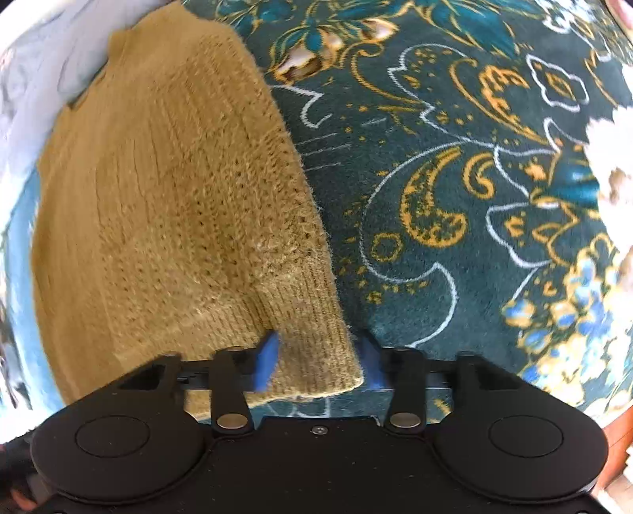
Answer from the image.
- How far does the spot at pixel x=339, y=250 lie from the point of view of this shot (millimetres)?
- Estimated at 168 mm.
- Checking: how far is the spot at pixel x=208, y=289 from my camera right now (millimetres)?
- I'd estimate 156 mm.
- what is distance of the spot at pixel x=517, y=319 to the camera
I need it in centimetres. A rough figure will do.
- Maybe 14 cm.
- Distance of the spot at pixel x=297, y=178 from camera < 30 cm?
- Yes
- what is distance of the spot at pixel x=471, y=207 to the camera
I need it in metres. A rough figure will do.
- It's about 0.15 m away.
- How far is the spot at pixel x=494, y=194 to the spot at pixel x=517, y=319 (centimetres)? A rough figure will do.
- approx 7 cm
